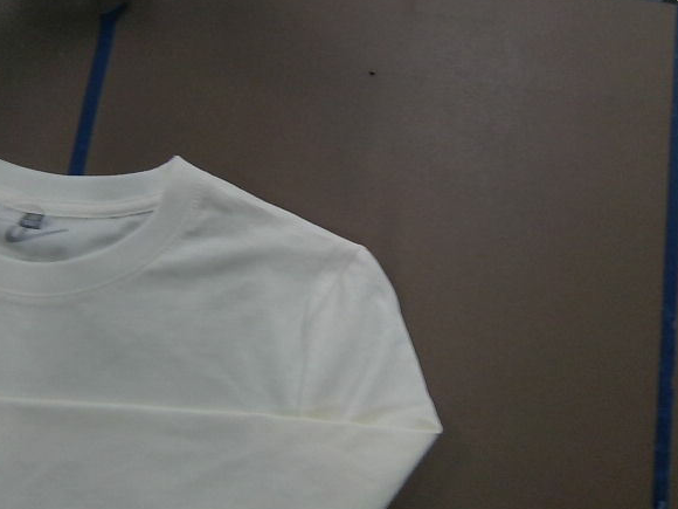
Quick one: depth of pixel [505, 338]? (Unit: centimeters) 34.8 cm.
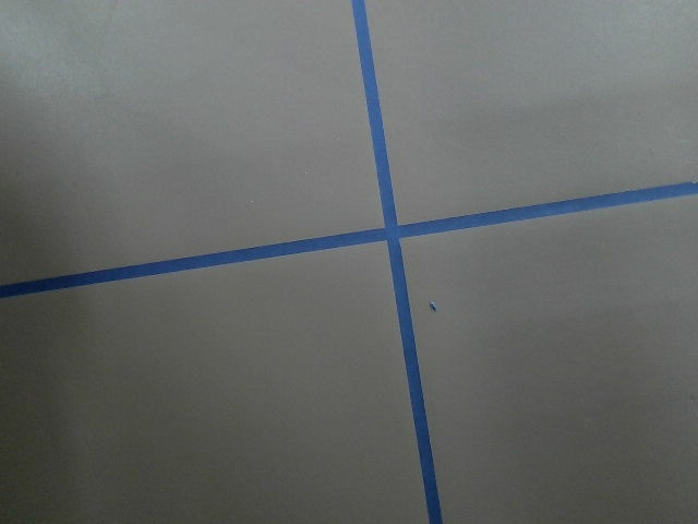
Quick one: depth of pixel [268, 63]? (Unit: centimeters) 40.2 cm.
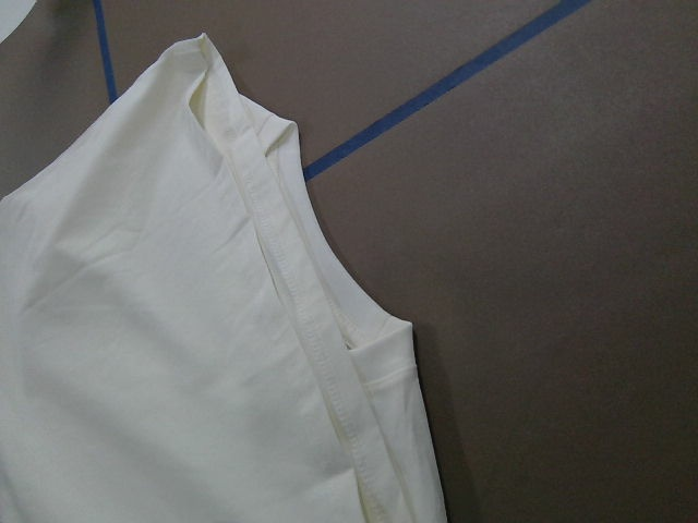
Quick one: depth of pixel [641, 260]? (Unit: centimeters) 22.9 cm.
